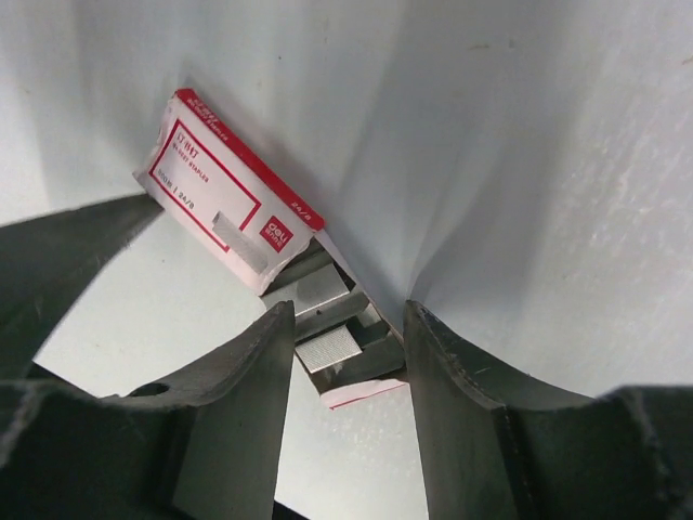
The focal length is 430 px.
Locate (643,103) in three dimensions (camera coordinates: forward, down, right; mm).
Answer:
(104, -38, 72)

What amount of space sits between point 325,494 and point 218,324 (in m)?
0.098

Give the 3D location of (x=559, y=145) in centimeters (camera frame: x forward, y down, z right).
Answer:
(11.4, -3.0, 5.5)

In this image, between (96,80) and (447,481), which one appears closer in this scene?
(447,481)

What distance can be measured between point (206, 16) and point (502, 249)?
0.120 metres

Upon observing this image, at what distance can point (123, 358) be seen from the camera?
0.720 feet

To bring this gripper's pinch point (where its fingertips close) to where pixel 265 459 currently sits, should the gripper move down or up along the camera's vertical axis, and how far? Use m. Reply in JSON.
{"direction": "down", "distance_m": 0.031}

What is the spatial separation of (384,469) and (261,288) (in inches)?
3.76

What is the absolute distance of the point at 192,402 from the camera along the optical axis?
64 mm

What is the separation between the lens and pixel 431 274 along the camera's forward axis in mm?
141

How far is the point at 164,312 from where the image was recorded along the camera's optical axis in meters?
0.194

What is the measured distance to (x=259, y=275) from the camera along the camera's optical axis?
15.7 cm

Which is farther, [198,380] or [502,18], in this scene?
[502,18]

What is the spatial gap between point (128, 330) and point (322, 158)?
0.141 metres

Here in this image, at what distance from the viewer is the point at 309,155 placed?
141 mm

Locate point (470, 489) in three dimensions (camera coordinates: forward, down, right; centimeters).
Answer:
(7.0, 3.9, 2.0)

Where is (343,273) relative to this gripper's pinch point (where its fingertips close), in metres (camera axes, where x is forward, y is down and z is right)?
(0.002, -0.011, -0.002)

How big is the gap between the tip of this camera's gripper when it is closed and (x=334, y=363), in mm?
28

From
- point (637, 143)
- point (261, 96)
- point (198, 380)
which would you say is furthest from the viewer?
point (261, 96)

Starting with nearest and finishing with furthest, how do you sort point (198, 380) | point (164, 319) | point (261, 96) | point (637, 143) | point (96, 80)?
point (198, 380) < point (637, 143) < point (261, 96) < point (96, 80) < point (164, 319)

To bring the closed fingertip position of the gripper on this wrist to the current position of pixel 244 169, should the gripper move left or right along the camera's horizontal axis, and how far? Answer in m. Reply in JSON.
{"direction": "left", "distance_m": 0.036}

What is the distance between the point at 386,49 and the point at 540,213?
0.212 feet

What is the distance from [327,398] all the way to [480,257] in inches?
3.30

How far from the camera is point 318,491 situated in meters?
0.203

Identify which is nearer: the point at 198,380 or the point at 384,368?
the point at 198,380

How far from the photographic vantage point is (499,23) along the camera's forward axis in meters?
0.109

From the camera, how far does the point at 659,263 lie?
11.5cm
